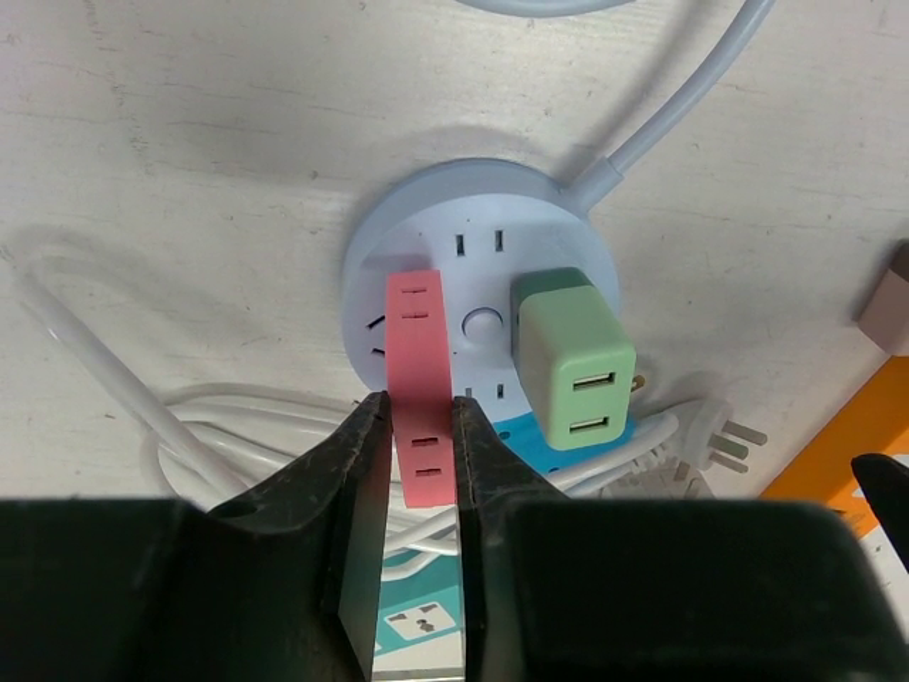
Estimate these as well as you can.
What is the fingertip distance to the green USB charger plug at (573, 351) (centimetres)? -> 4.5 centimetres.
